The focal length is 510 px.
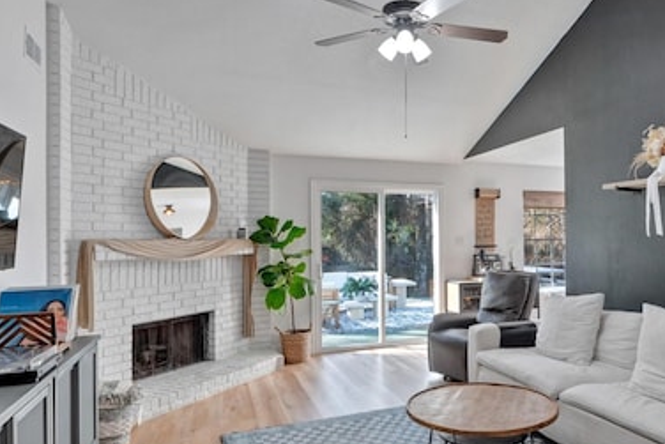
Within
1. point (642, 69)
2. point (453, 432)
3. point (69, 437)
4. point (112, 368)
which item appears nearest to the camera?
point (453, 432)

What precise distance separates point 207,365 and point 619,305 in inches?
148

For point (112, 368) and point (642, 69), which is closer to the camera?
point (642, 69)

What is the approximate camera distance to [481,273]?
6420 millimetres

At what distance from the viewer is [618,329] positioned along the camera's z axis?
3.24m

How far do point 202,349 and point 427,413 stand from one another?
3385 millimetres

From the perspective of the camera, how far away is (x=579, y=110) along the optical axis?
4109mm

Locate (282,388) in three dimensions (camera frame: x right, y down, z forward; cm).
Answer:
(-41, 149, 474)

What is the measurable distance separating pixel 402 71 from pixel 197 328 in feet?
10.4

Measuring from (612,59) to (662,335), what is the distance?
2.24 m

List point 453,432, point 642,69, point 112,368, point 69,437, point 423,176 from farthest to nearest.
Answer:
point 423,176, point 112,368, point 642,69, point 69,437, point 453,432

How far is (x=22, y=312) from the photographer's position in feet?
9.40

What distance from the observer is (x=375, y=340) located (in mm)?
6255

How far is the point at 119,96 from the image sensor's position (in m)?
4.53

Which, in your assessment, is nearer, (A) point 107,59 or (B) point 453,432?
(B) point 453,432

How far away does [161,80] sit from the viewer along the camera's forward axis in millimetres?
4698

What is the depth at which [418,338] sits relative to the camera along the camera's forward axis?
6.39m

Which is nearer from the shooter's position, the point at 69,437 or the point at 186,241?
the point at 69,437

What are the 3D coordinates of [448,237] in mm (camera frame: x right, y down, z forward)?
(1509, 204, 6443)

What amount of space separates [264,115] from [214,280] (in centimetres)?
169

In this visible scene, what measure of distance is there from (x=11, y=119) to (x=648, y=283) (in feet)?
13.5

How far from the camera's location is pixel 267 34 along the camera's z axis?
163 inches

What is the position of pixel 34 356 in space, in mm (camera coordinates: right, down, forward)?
(-1234, 573, 2443)
